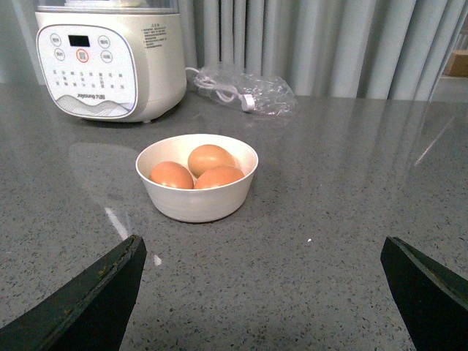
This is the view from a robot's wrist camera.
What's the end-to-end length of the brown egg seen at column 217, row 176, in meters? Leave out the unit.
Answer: 0.044
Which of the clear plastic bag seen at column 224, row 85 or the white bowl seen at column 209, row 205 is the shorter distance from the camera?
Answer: white bowl
